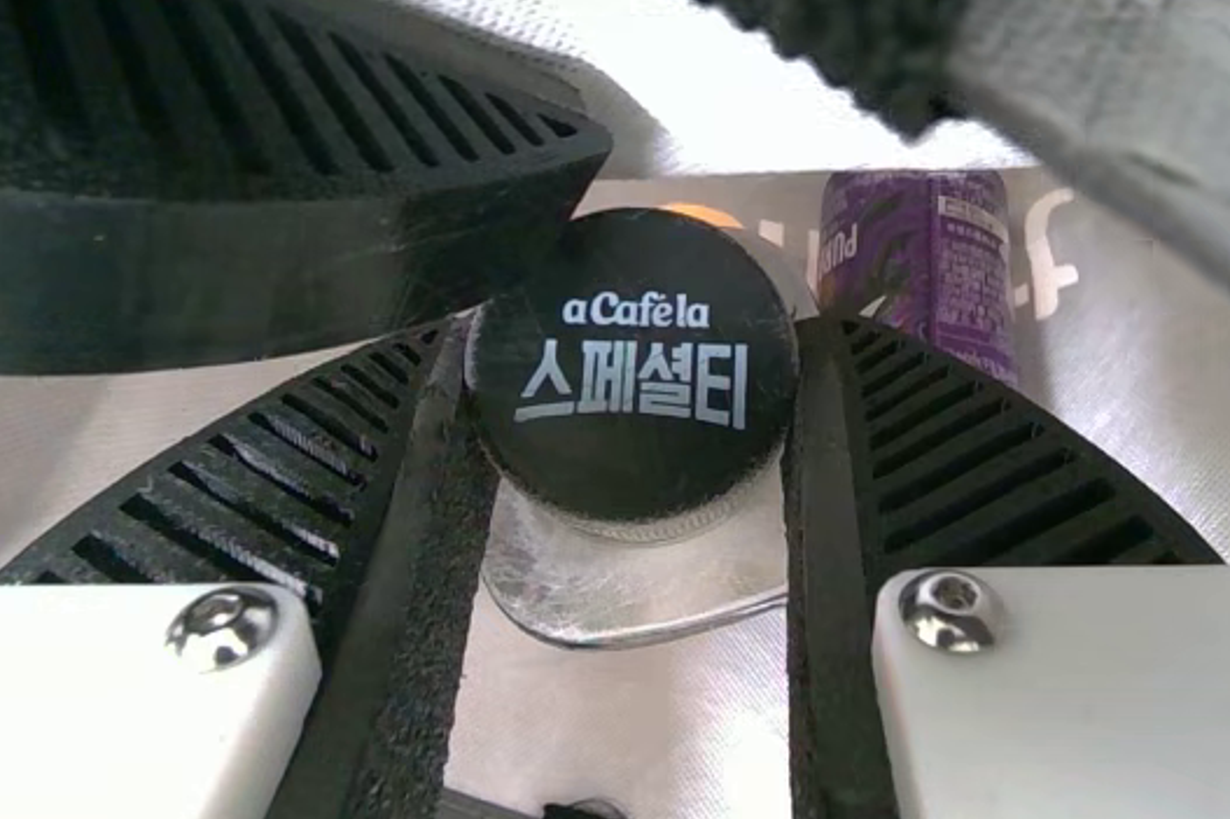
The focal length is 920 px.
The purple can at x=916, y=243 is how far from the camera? 242 mm
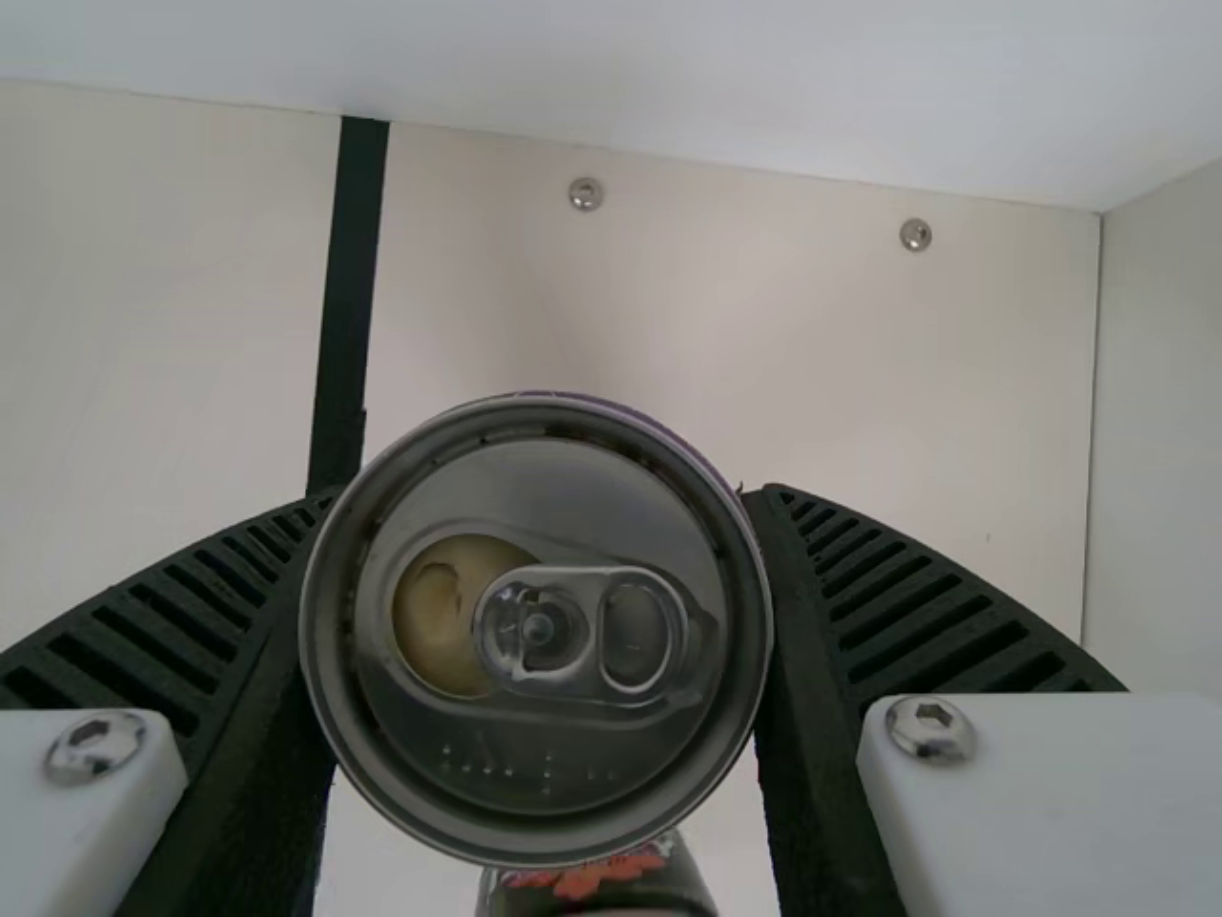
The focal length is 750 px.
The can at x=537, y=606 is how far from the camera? 85 mm
